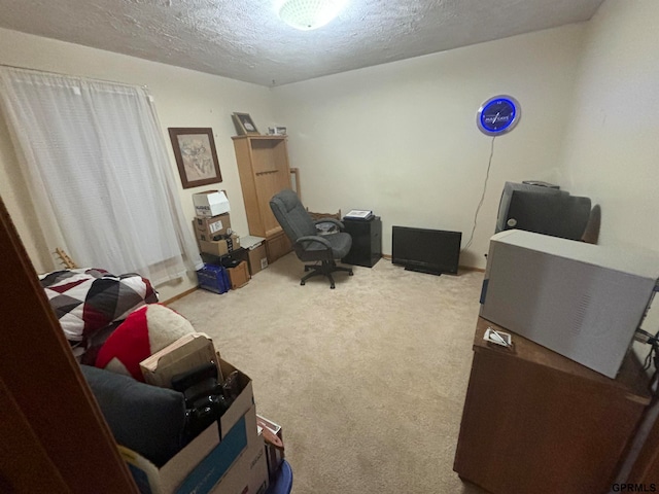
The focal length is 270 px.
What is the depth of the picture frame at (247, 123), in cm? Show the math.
Edges: (232, 113), (260, 134)
Physical size ≈ 43.6 cm
Size in the image = √((260 - 232)² + (134 - 113)²) = 35 px
Distance from the camera = focal length × physical size / size in the image = 270 × 43.6 / 35 = 336.3 cm
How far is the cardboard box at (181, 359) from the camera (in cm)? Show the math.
Edges: (139, 366), (217, 353)
Physical size ≈ 22.7 cm
Size in the image = √((217 - 139)² + (366 - 353)²) = 79 px
Distance from the camera = focal length × physical size / size in the image = 270 × 22.7 / 79 = 77.6 cm
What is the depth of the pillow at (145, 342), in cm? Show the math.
Edges: (112, 371), (174, 311)
Physical size ≈ 26.8 cm
Size in the image = √((174 - 112)² + (371 - 311)²) = 86 px
Distance from the camera = focal length × physical size / size in the image = 270 × 26.8 / 86 = 84.1 cm
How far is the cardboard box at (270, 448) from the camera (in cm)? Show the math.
Edges: (257, 415), (272, 479)
Physical size ≈ 24.4 cm
Size in the image = √((272 - 257)² + (479 - 415)²) = 66 px
Distance from the camera = focal length × physical size / size in the image = 270 × 24.4 / 66 = 99.8 cm
